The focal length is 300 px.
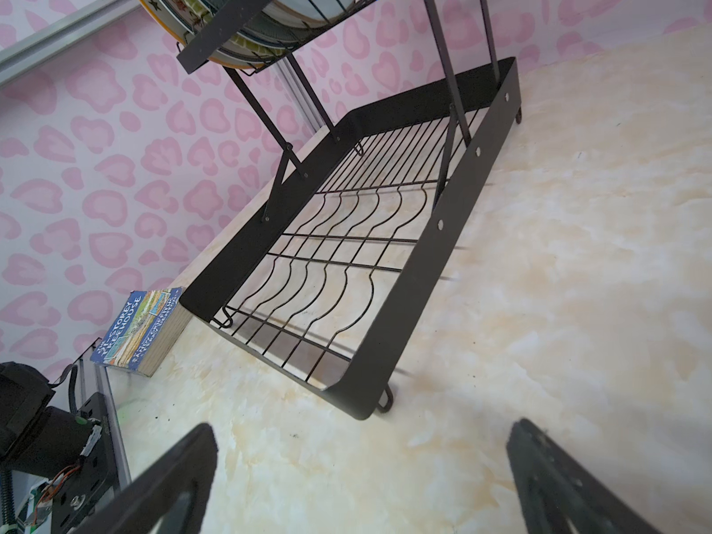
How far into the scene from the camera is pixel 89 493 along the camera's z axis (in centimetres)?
32.5

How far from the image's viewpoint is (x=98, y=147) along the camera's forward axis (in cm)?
59.7

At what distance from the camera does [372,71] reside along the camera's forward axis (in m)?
0.670

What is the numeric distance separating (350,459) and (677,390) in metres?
0.200

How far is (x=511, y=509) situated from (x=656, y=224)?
0.702 ft

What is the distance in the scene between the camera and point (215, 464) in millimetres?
98

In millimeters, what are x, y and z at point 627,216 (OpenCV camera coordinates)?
(214, -37, 232)

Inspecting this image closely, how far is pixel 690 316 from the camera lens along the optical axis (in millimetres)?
174

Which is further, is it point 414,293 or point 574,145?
point 574,145

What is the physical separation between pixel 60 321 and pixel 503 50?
94.3 centimetres

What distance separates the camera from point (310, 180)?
48.9cm

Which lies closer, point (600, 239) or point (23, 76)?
point (600, 239)

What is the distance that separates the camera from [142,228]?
2.177 feet

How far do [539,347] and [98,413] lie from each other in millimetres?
555

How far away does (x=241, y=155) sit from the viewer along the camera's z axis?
78.0cm

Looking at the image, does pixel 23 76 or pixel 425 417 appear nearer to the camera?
pixel 425 417

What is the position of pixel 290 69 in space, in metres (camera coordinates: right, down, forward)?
(-0.172, -0.488, 0.793)

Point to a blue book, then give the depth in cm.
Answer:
(143, 324), 50.1 cm
